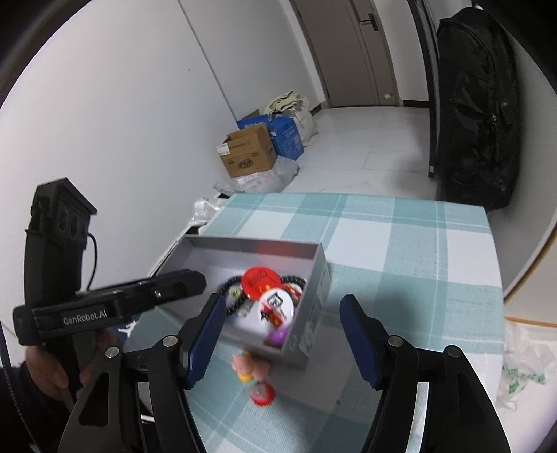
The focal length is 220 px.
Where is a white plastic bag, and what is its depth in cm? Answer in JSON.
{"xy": [269, 181], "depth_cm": 108.0}
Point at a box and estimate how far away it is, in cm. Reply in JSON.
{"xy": [248, 151], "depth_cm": 104.8}
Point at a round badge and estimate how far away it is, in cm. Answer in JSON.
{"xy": [256, 280], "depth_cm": 21.8}
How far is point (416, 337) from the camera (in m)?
0.146
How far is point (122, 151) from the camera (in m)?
0.693
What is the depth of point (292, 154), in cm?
131.1
